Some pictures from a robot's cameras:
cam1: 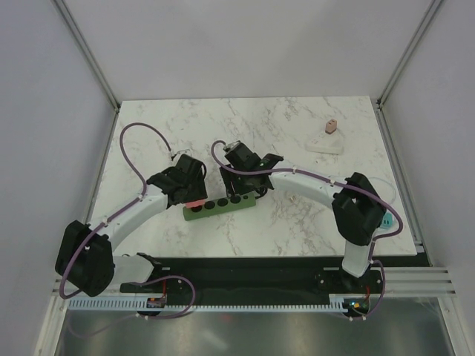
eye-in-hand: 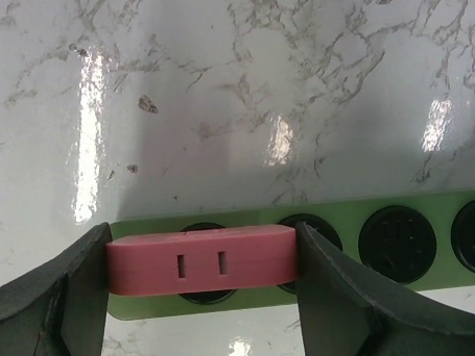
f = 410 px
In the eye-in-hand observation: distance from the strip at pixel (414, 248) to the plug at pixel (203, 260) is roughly 112 mm
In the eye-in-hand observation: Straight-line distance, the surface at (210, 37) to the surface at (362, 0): 76 mm.
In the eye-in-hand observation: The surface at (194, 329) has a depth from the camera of 243 mm.
